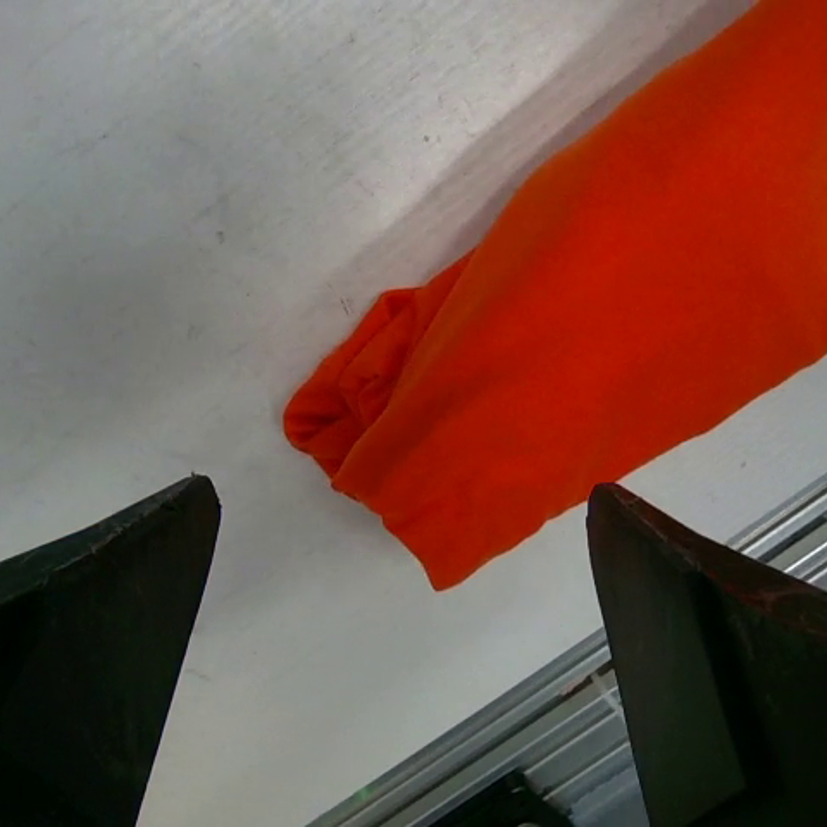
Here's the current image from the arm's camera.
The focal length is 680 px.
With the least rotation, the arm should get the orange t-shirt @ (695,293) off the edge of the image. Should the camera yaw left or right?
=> left
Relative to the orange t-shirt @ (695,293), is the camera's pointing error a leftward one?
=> yes
